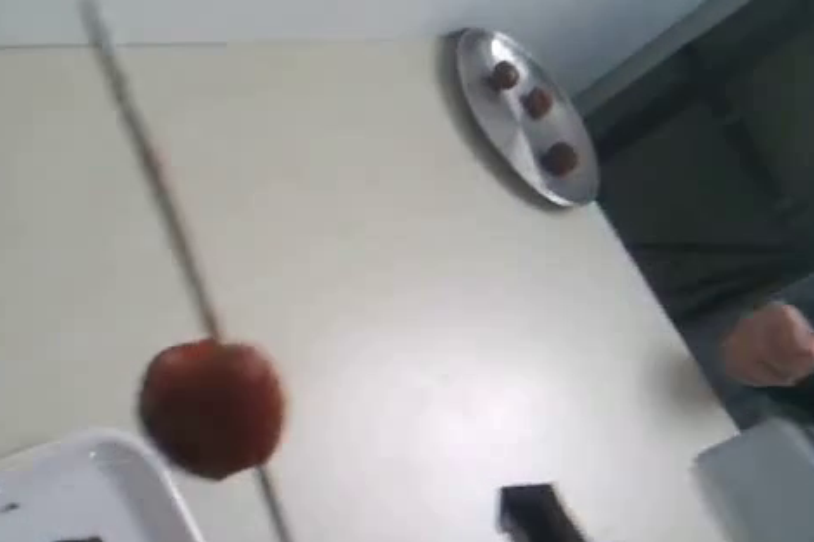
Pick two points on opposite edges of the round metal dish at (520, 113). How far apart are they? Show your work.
True size ≈ 20.5 cm
Edge pixels: (458, 37), (594, 200)
Size in pixels = sqrt((594 - 458)^2 + (200 - 37)^2) = 212 px
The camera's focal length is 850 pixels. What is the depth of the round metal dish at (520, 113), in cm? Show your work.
Distance from the camera = focal length * true size / size in pixels = 850 * 20.5 / 212 = 82.2 cm
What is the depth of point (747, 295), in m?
2.061
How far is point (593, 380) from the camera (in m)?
0.716
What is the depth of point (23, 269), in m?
0.411
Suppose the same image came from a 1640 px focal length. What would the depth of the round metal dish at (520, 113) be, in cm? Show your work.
Distance from the camera = focal length * true size / size in pixels = 1640 * 20.5 / 212 = 158.6 cm
